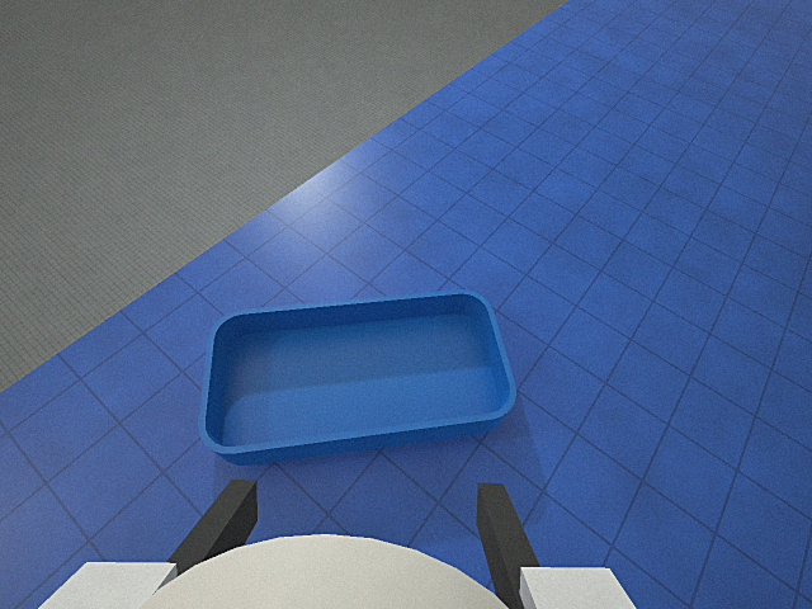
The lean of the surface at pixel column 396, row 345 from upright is 90 deg.
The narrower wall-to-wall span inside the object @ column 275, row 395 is 99 mm.
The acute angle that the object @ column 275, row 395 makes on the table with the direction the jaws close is 9 deg.
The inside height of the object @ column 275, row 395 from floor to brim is 31 mm.
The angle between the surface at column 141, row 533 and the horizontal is 0 deg.
